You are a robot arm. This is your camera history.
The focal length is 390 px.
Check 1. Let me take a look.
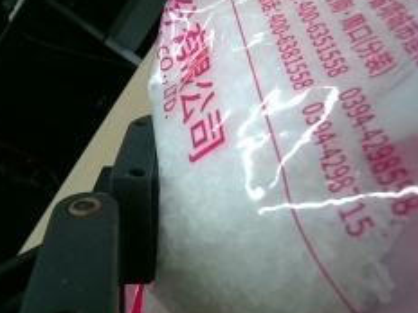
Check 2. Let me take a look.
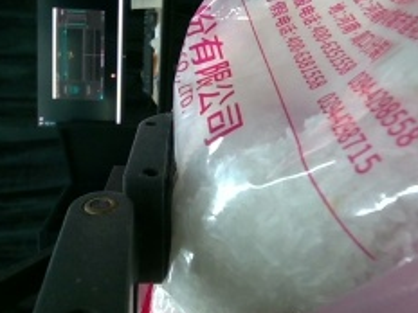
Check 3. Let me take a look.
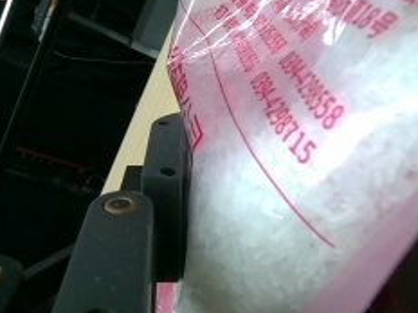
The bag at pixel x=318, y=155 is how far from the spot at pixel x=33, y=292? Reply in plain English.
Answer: I'd say 5.2 cm.
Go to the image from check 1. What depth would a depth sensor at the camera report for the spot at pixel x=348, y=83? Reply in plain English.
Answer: Around 7.5 cm.
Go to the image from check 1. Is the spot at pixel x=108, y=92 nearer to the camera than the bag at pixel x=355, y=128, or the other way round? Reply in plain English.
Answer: The bag at pixel x=355, y=128.
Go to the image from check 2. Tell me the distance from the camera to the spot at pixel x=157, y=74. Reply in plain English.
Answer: The camera is 134.4 cm from the spot at pixel x=157, y=74.
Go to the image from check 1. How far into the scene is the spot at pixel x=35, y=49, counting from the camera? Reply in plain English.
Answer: Its depth is about 144.8 cm.
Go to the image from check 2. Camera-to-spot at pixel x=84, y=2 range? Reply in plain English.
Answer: 157.7 cm from the camera.
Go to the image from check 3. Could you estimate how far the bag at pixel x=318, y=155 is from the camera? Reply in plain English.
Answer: 6.3 cm from the camera.
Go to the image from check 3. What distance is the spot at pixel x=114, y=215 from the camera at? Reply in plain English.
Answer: Roughly 7.3 cm from the viewpoint.
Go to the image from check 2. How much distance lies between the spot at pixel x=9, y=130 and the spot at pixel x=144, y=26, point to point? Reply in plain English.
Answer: Approximately 100.4 cm.
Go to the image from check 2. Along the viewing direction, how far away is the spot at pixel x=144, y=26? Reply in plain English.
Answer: I'd estimate 157.1 cm.
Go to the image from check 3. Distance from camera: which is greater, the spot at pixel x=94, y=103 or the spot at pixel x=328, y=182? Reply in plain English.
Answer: The spot at pixel x=94, y=103 is the more distant one.
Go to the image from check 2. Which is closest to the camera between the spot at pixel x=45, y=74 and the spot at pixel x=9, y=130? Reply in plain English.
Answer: It looks like the spot at pixel x=45, y=74 is nearer.
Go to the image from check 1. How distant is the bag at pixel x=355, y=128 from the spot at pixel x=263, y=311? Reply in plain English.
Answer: ~3.6 cm
